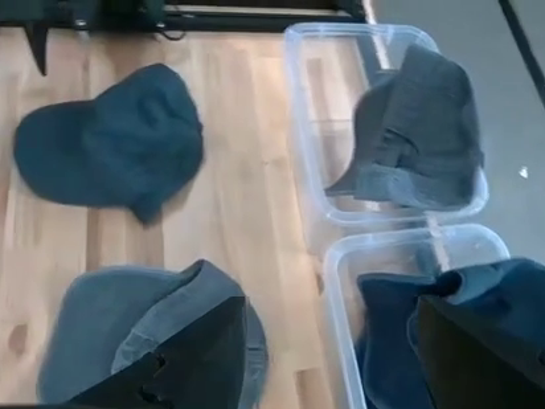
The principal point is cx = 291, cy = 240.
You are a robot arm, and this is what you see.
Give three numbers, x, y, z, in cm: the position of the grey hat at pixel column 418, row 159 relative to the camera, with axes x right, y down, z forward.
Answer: (14.0, -9.3, 50.5)
